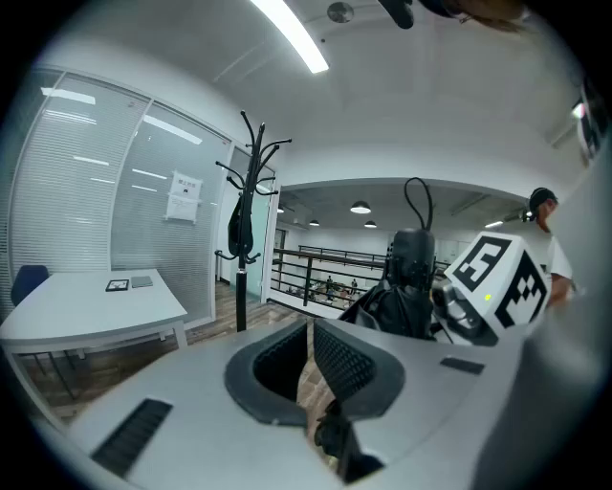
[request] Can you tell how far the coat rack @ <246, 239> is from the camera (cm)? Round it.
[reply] 64
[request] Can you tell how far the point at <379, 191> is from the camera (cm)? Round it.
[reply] 285
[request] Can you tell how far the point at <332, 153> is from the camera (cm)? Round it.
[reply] 205
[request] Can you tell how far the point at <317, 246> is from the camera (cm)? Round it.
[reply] 439
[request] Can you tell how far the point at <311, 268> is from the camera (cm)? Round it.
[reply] 236
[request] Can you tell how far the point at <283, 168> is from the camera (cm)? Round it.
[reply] 248
